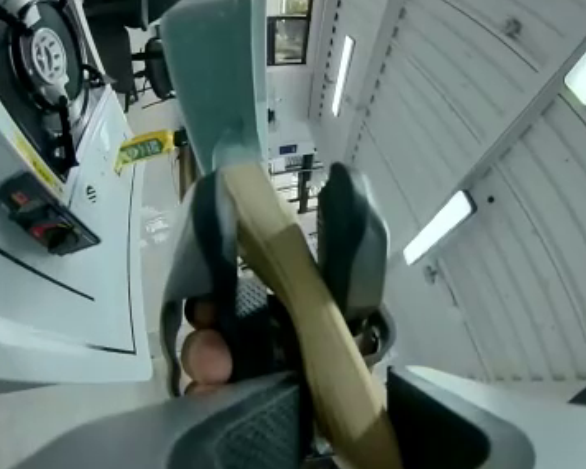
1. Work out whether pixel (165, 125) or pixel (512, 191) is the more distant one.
pixel (165, 125)
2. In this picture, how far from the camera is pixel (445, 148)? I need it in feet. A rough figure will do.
6
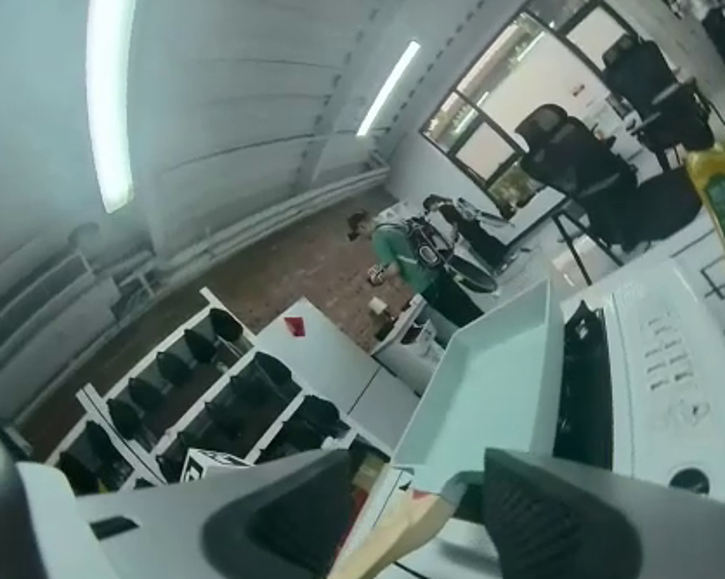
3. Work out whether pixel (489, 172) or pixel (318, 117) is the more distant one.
pixel (489, 172)
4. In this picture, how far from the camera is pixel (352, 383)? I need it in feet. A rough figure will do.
6
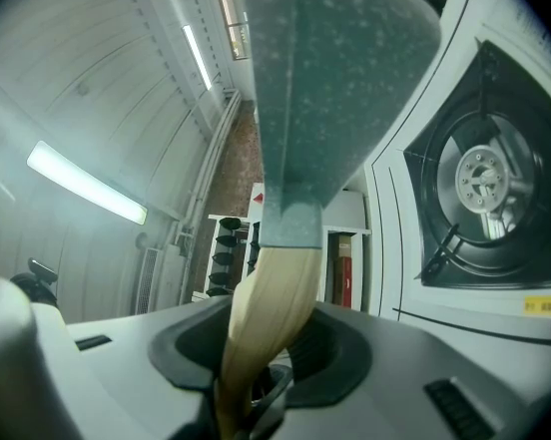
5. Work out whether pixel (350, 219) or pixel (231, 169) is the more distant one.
pixel (231, 169)
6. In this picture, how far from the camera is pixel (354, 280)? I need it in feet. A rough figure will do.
5
